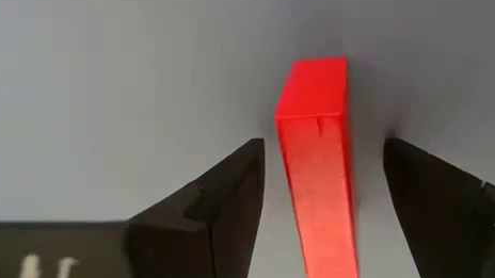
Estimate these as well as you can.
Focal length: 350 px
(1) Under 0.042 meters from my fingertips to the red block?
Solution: Yes
